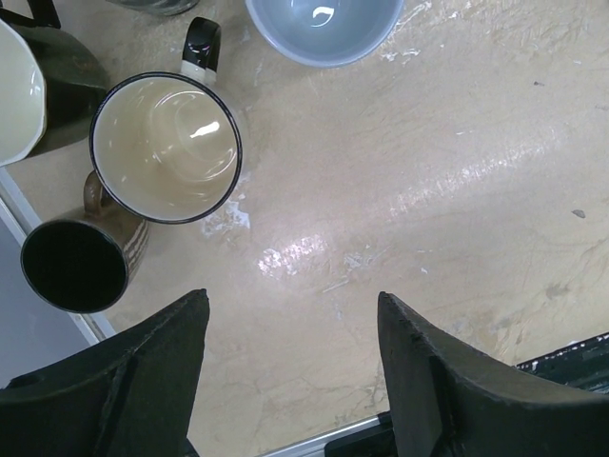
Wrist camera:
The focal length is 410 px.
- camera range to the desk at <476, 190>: 13.7 in
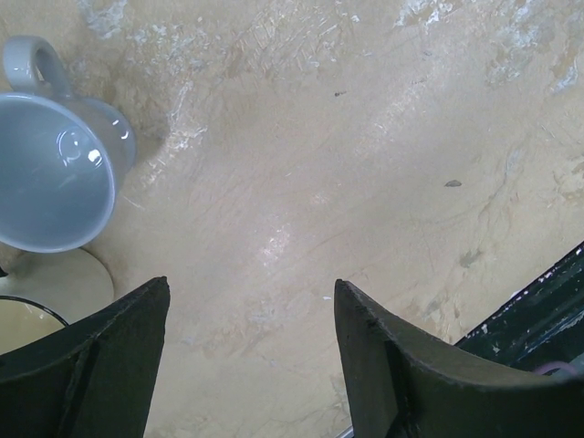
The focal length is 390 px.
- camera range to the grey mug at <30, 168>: 8.9 in
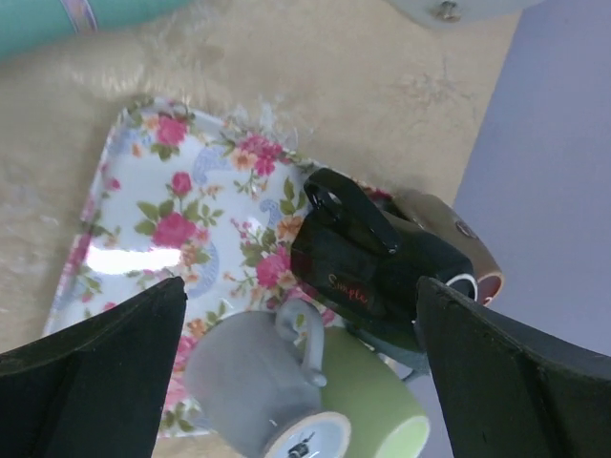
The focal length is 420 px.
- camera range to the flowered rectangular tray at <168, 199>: 9.6 in
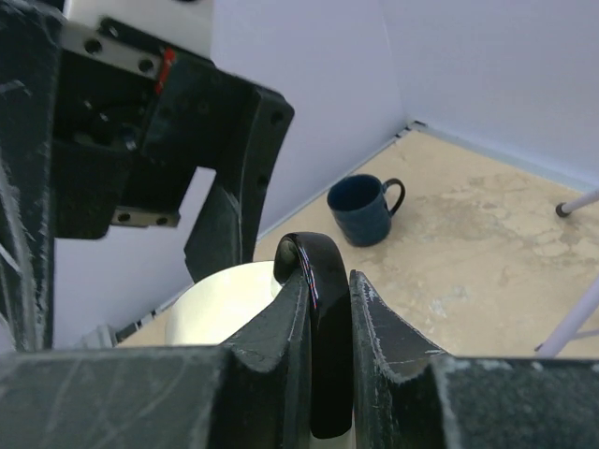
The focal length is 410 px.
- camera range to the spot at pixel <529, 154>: 25.4 in
